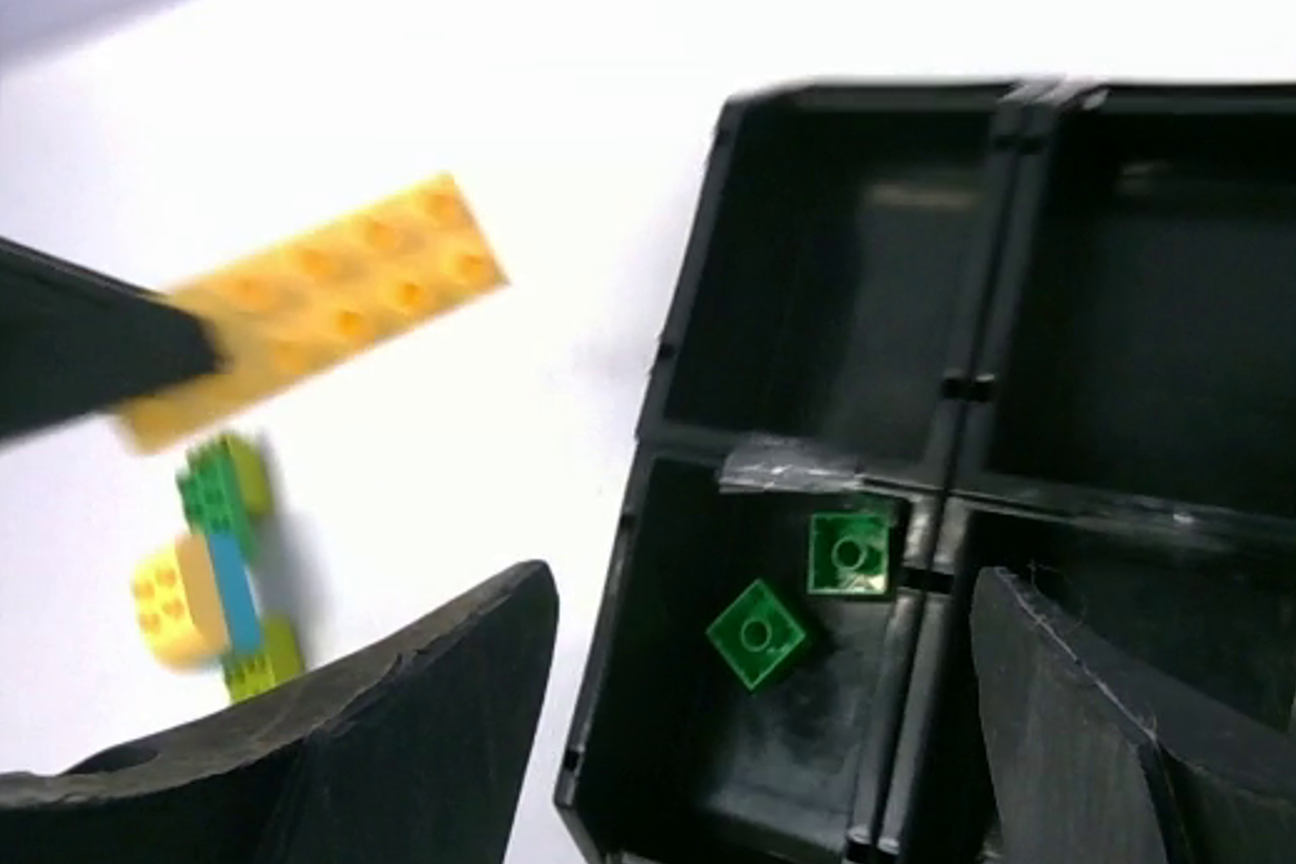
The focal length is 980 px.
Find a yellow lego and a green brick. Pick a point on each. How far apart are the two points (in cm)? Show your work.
Yellow lego: at (320, 298), depth: about 23.2 cm
Green brick: at (755, 635), depth: about 40.1 cm
Gap across the image: about 14.5 cm
Depth gap = 40.1 - 23.2 = 16.9 cm
Total distance = sqrt(gap across the image^2 + depth gap^2) = sqrt(14.5^2 + 16.9^2) = 22.3 cm
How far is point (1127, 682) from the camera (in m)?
0.097
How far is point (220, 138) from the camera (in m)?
0.628
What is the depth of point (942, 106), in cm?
38.8
